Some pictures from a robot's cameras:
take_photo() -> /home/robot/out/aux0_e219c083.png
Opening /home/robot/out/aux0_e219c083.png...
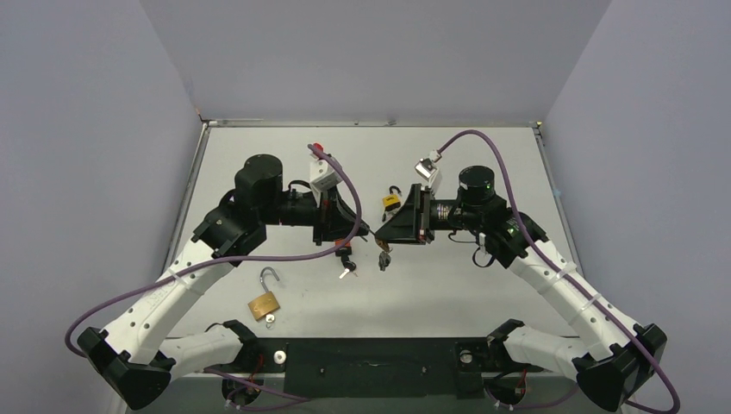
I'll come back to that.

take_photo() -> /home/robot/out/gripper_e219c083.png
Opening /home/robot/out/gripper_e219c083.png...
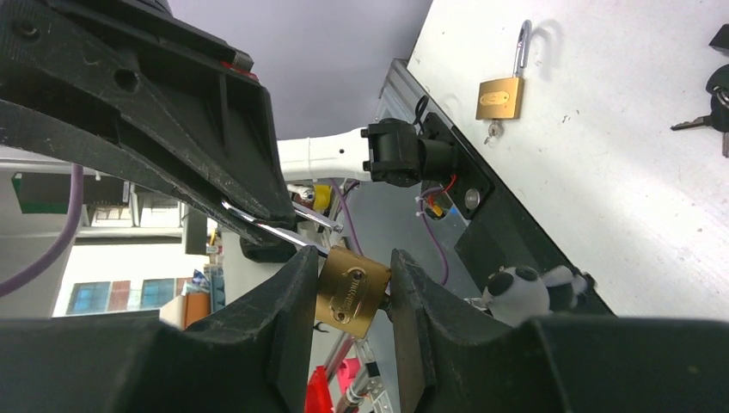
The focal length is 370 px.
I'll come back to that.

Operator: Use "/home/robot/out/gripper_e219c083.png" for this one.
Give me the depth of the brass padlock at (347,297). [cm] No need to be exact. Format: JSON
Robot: {"estimate_cm": 15}
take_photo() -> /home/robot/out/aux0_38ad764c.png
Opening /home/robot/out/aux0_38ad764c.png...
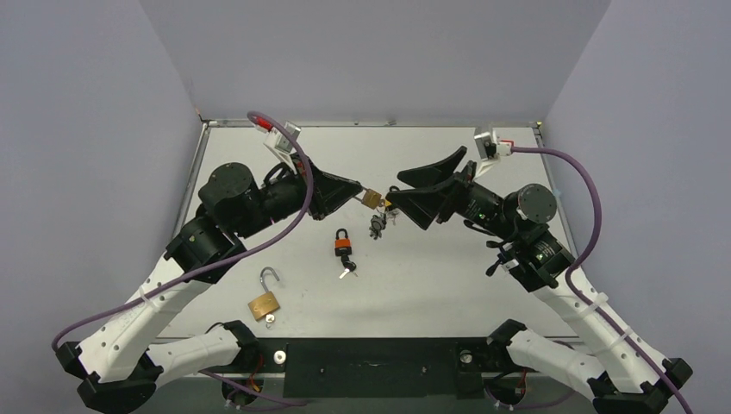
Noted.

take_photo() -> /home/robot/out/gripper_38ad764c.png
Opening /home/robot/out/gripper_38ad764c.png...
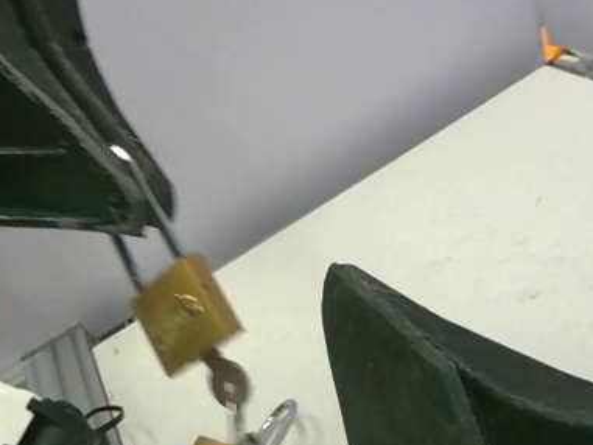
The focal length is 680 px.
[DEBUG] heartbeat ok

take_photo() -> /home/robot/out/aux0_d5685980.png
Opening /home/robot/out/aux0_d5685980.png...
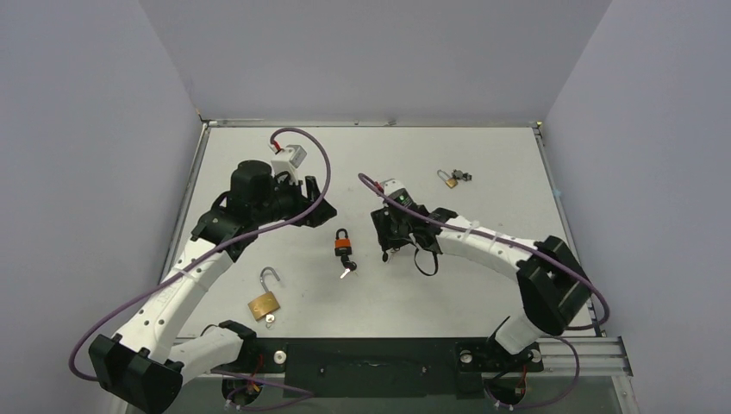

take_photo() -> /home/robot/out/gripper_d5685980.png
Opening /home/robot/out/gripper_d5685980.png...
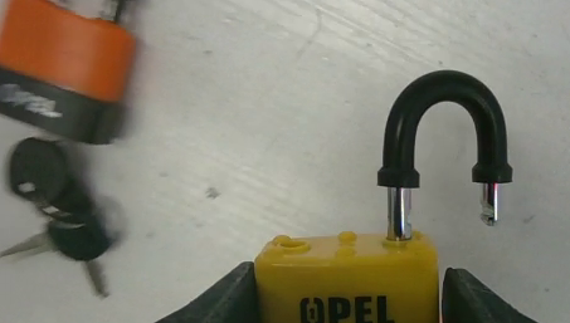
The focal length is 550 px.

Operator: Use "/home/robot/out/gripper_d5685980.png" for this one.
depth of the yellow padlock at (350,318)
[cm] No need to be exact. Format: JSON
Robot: {"estimate_cm": 12}
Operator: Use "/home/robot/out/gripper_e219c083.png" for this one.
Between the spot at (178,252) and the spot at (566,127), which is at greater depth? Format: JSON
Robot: {"estimate": "spot at (178,252)"}
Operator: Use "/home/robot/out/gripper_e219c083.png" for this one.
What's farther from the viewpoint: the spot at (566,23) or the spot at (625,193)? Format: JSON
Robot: {"estimate": "spot at (566,23)"}
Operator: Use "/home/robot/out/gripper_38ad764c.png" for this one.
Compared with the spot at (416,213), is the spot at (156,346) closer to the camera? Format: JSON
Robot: {"estimate": true}
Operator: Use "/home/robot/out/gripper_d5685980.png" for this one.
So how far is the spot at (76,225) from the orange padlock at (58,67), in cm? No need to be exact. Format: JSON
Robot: {"estimate_cm": 6}
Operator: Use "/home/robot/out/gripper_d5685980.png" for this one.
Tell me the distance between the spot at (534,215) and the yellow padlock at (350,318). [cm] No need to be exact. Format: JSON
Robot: {"estimate_cm": 11}
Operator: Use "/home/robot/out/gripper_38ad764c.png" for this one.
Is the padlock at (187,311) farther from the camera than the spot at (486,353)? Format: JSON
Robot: {"estimate": true}
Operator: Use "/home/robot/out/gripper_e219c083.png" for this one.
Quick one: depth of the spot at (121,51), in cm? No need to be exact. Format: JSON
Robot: {"estimate_cm": 15}
